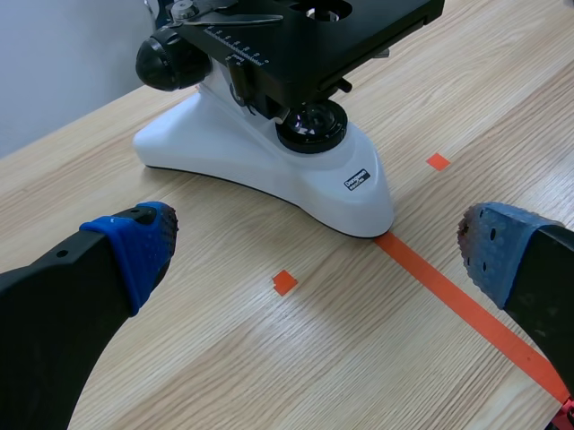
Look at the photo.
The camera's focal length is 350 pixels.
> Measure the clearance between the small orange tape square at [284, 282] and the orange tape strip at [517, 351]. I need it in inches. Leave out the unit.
3.3
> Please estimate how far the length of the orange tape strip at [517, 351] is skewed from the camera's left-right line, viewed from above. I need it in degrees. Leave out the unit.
51
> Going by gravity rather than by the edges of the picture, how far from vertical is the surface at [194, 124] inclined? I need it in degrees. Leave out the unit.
75
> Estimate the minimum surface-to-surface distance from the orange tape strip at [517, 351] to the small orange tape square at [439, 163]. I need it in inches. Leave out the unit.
4.0
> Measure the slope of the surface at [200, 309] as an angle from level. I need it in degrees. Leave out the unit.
0
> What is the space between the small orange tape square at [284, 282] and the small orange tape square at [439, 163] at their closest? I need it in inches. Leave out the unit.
7.8
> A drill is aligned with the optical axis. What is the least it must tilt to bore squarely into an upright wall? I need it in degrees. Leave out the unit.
54
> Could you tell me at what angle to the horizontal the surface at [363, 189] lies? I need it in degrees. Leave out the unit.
22
